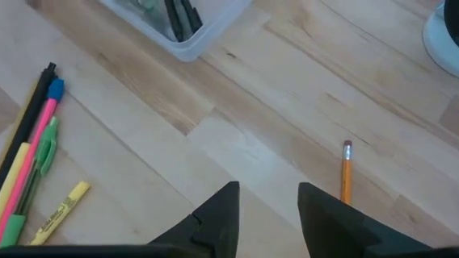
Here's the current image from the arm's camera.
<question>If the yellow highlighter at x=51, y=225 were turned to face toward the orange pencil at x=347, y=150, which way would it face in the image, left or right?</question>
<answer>Right</answer>
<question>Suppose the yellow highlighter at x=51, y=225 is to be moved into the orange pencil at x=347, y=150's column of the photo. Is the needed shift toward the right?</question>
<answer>Yes</answer>
